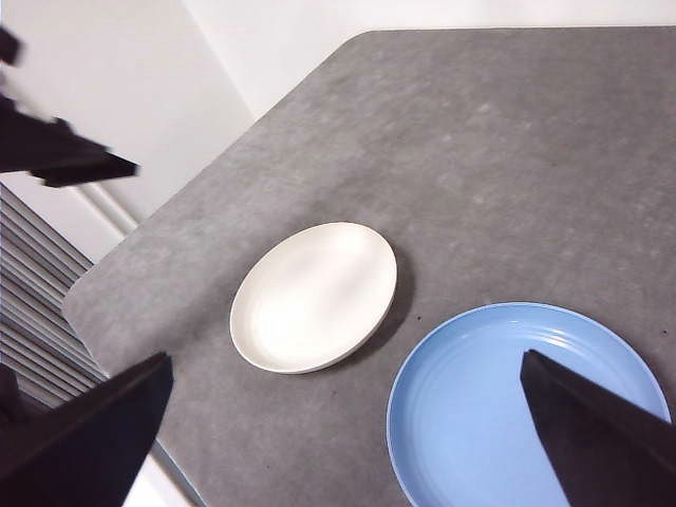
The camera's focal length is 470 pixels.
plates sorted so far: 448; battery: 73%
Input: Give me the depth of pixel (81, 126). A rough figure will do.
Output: approx. 125 centimetres
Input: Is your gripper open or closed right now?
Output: It's open.
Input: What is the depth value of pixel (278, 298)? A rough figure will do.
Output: approx. 56 centimetres
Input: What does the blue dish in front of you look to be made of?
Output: It looks like it's made of plastic.
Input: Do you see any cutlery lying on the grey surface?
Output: No, none.
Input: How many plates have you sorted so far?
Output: I have sorted 448 plates so far.
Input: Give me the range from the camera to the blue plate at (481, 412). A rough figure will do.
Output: approx. 38 centimetres
